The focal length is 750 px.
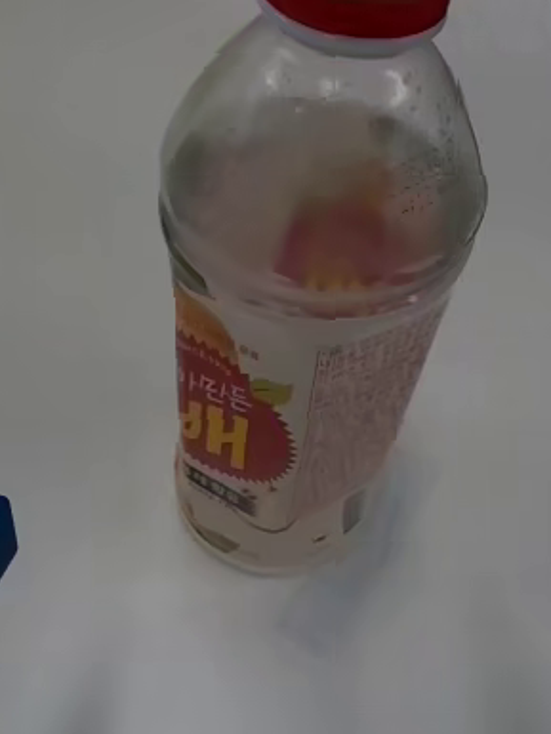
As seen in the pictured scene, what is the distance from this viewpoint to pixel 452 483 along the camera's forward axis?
279 mm

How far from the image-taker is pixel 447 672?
0.24m

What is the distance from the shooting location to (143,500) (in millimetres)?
268

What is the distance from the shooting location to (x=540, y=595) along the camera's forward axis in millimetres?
258

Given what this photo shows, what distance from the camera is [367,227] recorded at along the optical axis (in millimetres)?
131

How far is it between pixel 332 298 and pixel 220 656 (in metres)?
0.15

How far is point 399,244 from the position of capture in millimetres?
134

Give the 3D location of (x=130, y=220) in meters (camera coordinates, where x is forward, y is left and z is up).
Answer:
(0.341, 0.066, 0.068)

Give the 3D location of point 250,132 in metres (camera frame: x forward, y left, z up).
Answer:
(0.128, 0.004, 0.041)

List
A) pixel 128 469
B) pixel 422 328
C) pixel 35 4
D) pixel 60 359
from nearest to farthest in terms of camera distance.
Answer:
pixel 422 328 → pixel 128 469 → pixel 60 359 → pixel 35 4

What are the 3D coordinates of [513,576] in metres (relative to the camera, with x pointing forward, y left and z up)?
(0.260, -0.082, -0.072)

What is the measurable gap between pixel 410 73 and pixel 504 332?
215 millimetres

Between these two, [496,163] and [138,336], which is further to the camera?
[496,163]

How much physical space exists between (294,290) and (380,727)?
157 millimetres

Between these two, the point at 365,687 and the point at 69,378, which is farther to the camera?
the point at 69,378

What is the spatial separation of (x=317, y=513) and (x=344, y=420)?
0.05m

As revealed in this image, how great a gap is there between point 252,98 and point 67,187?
0.25 meters

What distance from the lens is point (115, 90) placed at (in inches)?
15.46

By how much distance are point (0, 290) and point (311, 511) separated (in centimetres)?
17.3

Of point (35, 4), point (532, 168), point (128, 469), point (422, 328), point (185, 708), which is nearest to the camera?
point (422, 328)

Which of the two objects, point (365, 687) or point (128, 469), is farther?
point (128, 469)

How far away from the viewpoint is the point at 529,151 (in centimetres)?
38.7

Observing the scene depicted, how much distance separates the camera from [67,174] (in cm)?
35.5
